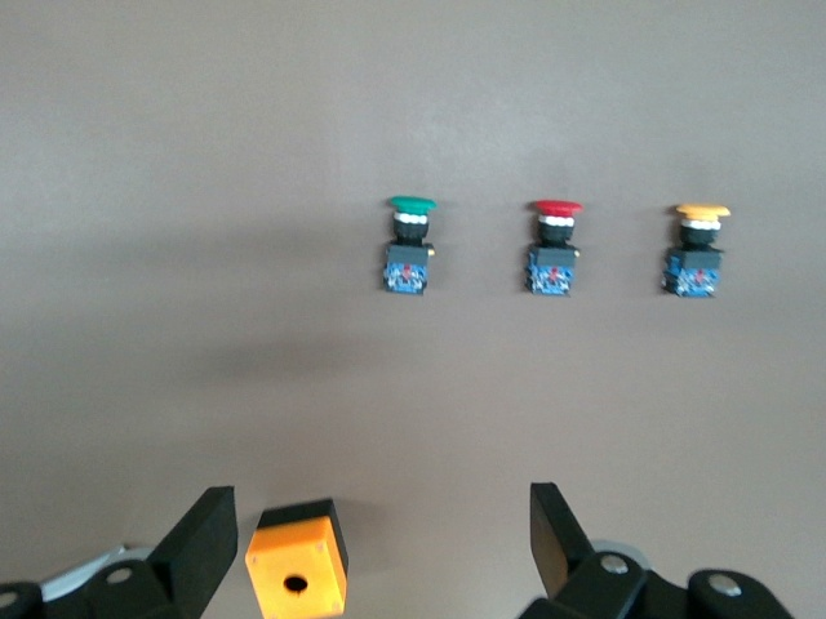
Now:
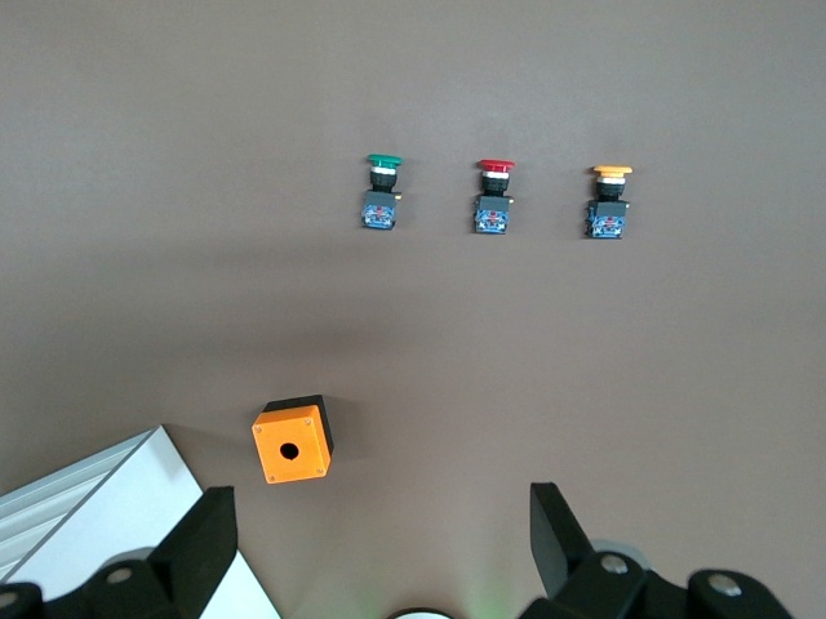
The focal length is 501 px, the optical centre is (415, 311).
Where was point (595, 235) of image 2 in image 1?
[681, 292]
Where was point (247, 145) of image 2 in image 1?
[227, 186]
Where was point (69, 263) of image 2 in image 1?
out of view
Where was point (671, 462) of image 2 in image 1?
[762, 555]
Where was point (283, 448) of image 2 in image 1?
[287, 581]
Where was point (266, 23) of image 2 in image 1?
[250, 25]
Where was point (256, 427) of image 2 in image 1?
[250, 557]
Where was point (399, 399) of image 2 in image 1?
[431, 498]
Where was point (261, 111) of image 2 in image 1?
[245, 142]
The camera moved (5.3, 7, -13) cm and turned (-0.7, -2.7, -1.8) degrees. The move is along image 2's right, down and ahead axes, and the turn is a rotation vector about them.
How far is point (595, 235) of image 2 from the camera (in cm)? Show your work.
In image 1: (681, 292)
Lens distortion: small
Corrected for the turn = (681, 292) rotated by (0.7, 2.7, 1.8) degrees = (713, 294)
Disparity in x = 713 - 595 = 118 px
Pixels from centre = 713 - 415 = 298 px
Depth = (focal length * move right - pixels from centre * move ahead) / disparity = (501 * 5.3 - 298 * (-13)) / 118 = (2655.3 - (-3874)) / 118 = 6529.3 / 118 = 55.3 cm
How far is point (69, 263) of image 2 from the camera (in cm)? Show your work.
In image 1: out of view, so can't triangulate
Depth by eye ~ 58.1 cm
